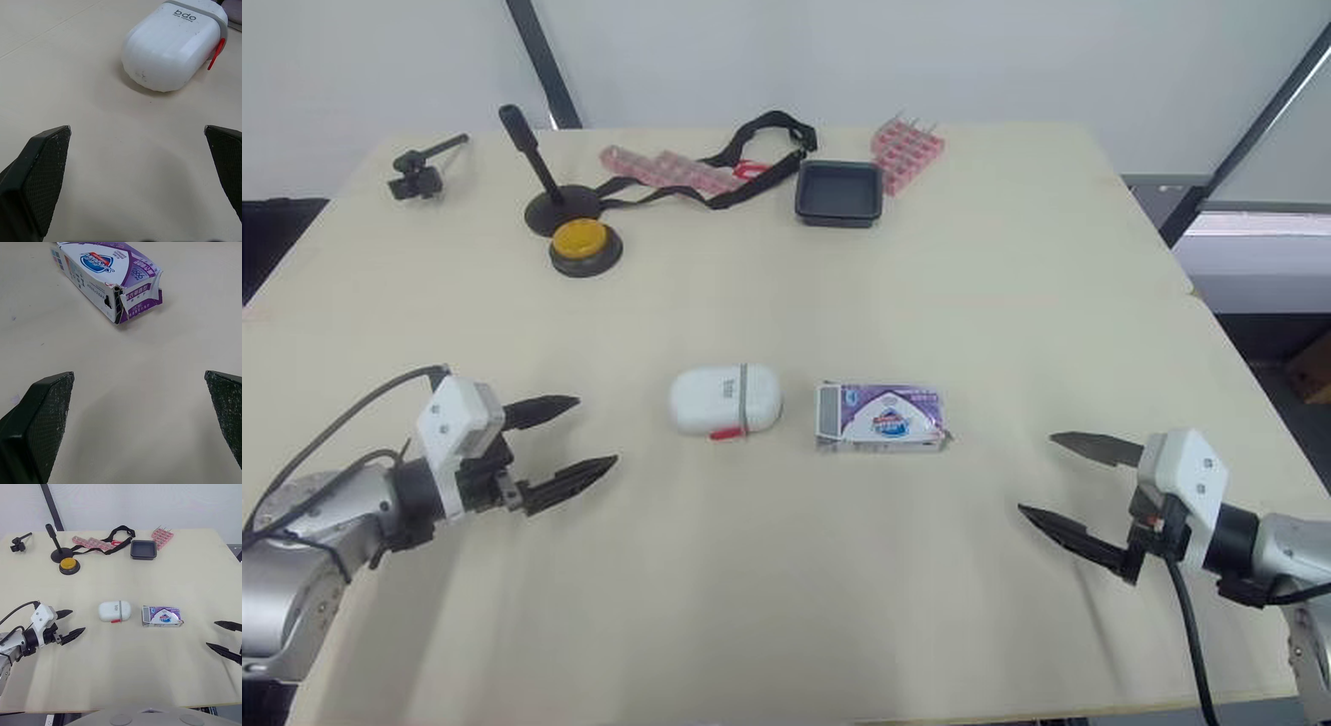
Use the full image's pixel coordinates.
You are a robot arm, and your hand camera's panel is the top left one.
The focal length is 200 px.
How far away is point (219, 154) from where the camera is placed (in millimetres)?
88

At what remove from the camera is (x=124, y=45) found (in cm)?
15.8

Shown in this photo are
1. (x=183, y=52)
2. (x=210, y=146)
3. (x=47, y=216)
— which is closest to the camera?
(x=47, y=216)

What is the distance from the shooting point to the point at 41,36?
0.698 feet

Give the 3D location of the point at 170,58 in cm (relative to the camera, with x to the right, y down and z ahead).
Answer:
(3.5, -4.4, 13.9)

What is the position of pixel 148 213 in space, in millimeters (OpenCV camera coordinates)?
(14, 49, 103)

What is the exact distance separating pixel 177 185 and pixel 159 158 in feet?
0.066

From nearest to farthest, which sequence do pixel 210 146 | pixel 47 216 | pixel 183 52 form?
pixel 47 216 < pixel 210 146 < pixel 183 52

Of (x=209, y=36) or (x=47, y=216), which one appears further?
(x=209, y=36)

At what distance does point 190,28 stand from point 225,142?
107 millimetres

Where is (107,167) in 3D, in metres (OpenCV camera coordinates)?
(-0.008, 0.029, 0.120)

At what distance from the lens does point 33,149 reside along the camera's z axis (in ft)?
0.225

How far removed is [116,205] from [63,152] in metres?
0.042

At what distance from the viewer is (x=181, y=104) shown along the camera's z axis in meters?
0.152

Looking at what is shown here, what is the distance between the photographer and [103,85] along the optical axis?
16.3 cm

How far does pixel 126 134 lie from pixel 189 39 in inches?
3.37

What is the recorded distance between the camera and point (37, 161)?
65mm

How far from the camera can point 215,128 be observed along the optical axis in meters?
0.093

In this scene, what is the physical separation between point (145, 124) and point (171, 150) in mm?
27

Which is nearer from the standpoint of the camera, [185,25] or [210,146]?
[210,146]

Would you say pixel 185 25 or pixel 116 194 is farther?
pixel 185 25

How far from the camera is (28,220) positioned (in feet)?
0.204
